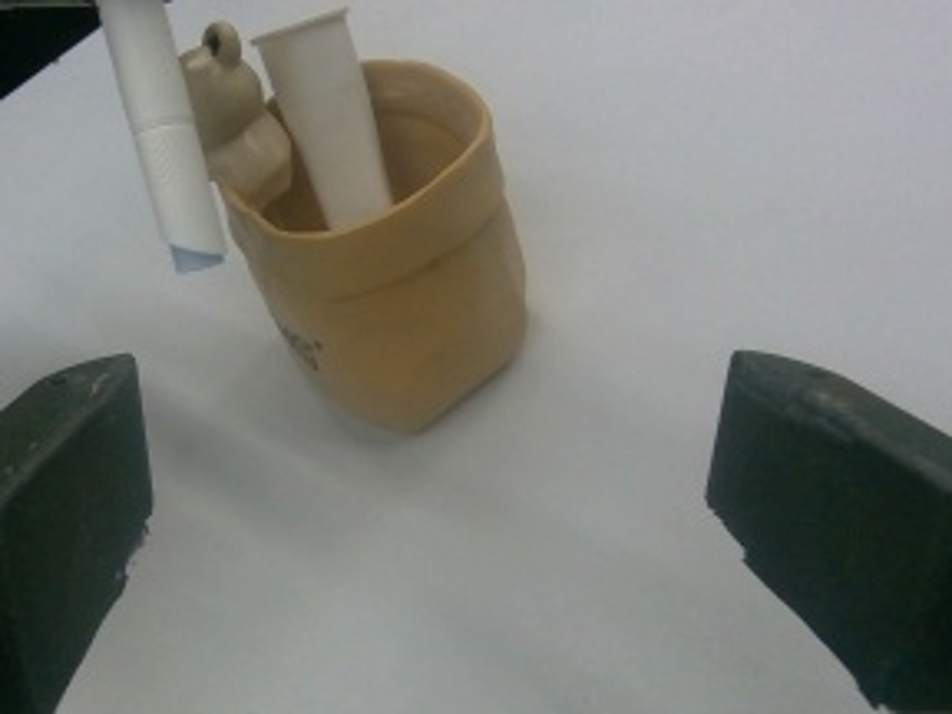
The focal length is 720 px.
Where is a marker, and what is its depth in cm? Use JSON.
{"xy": [133, 51], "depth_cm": 13.8}
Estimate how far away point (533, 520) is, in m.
0.18
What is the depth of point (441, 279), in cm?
17.3
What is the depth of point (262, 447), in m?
0.22
